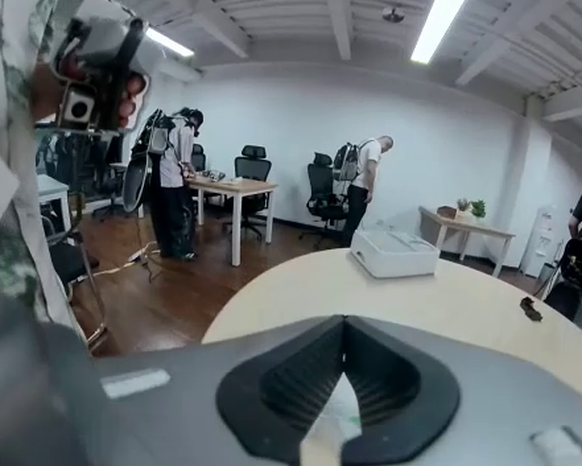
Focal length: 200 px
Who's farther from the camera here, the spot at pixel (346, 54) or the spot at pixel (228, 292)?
the spot at pixel (346, 54)
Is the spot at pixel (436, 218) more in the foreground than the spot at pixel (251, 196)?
yep
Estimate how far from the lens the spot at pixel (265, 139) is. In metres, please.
3.08m
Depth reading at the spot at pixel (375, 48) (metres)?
1.97m
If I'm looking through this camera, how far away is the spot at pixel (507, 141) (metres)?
1.67m
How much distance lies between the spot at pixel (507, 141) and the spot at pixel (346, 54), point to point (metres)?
2.78m
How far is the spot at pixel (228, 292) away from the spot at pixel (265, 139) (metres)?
2.44m
